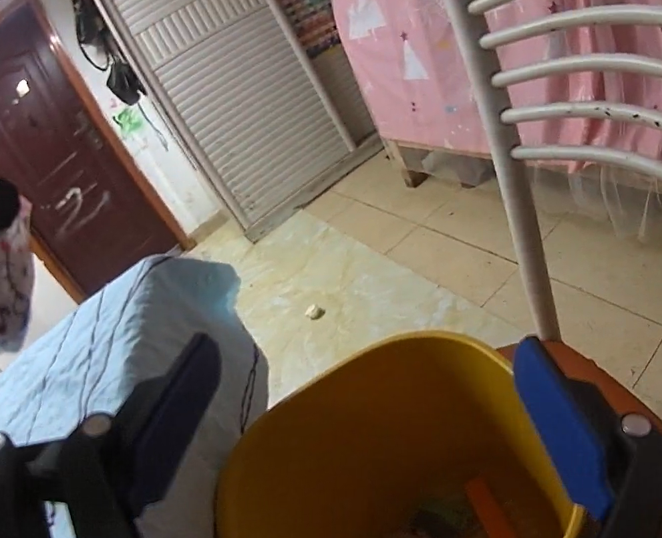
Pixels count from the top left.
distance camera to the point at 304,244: 186 cm
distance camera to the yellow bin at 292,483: 30 cm
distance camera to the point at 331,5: 191 cm
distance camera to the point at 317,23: 191 cm
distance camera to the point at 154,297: 31 cm
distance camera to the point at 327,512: 32 cm
